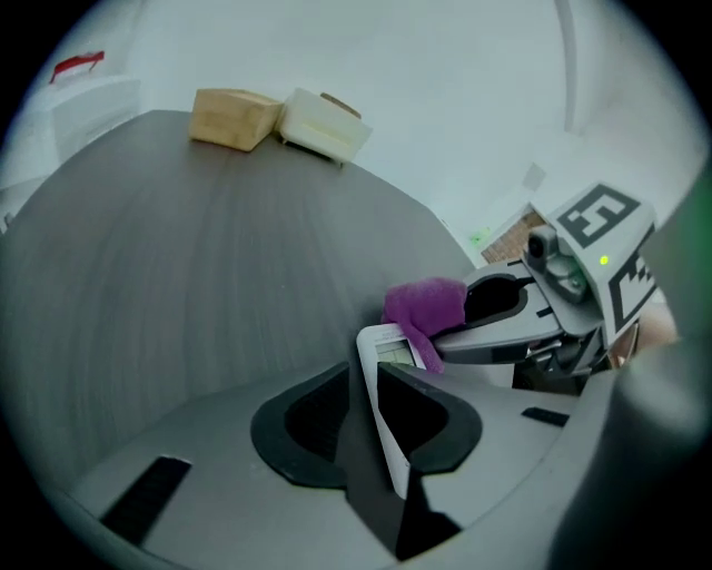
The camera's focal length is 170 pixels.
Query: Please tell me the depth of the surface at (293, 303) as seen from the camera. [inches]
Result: around 4.8 in
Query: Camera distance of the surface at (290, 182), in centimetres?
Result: around 22.1 cm
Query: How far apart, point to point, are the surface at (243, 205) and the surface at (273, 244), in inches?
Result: around 2.4 in
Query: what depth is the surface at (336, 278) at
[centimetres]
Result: around 16.2 cm
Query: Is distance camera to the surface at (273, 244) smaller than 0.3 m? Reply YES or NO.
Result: YES
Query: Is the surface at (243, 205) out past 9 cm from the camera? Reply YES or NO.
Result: YES
